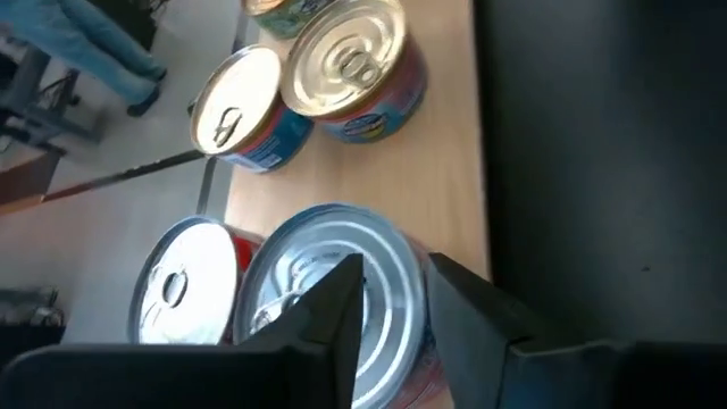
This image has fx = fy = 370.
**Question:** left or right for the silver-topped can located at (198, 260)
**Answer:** Left, no doubt.

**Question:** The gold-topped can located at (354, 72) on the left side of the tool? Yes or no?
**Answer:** Yes.

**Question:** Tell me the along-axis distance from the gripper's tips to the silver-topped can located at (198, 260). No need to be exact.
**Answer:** Roughly 6 centimeters ahead of the tips.

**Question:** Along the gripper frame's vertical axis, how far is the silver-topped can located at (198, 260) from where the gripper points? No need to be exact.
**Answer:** You'd move 3 centimeters down.

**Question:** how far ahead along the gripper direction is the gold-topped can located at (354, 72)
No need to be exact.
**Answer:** 11 centimeters ahead.

